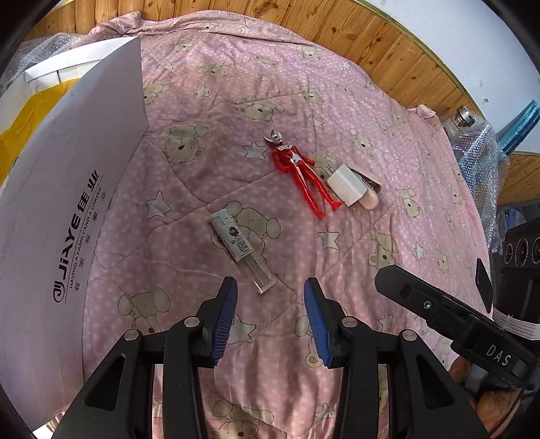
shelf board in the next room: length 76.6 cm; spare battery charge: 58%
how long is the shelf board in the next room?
the shelf board is 76.6 cm long.

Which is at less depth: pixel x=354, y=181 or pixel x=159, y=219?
Pixel x=159, y=219 sits closer.

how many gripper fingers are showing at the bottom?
two fingers

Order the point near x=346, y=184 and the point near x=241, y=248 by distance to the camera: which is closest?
The point near x=241, y=248 is in front.

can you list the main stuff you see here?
patterned cloth, box, white stick-shaped item, red strap with metal clip, small white block, bubble wrap

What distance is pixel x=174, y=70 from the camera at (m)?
Its depth is about 0.247 m.

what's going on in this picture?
a black two-fingered gripper is reaching over a pink patterned cloth with a few small items on it, next to a large box.

